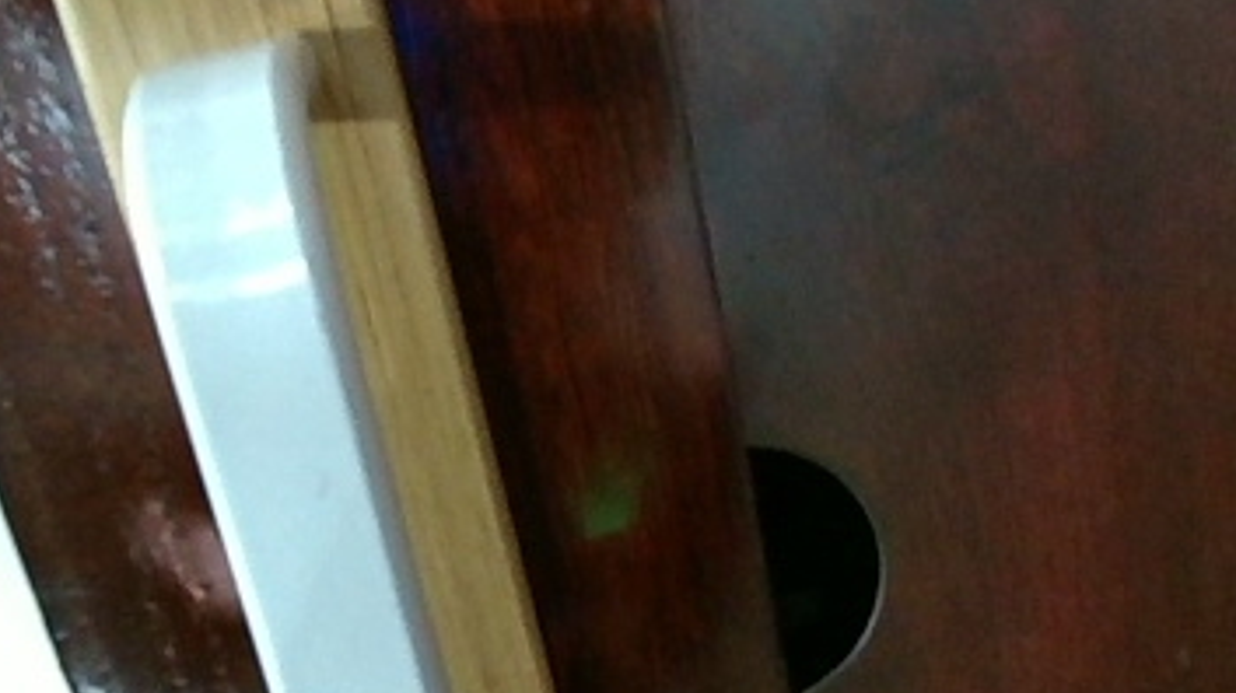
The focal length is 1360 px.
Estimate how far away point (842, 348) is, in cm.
18.8
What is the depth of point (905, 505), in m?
0.196
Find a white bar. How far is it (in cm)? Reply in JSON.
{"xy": [225, 208], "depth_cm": 10.5}
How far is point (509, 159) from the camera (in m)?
0.135
